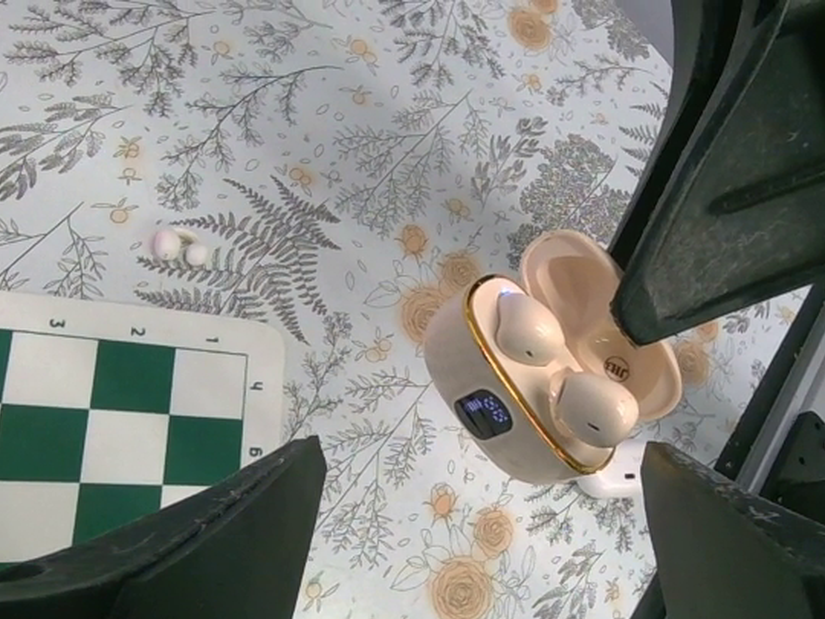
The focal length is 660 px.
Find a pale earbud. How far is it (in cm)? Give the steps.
Position in the image: (527, 337)
Endpoints: (528, 364), (533, 298)
Size in pixels = √((533 − 528)² + (364 − 298)²) = 66 px
Real size ≈ 1.5 cm
Depth = focal length × real size / size in pixels = 660 × 1.5 / 66 = 15.0 cm
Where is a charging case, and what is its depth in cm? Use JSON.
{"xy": [497, 390], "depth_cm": 15.1}
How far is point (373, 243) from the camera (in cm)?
42.7
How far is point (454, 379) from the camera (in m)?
0.160
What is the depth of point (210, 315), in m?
0.368
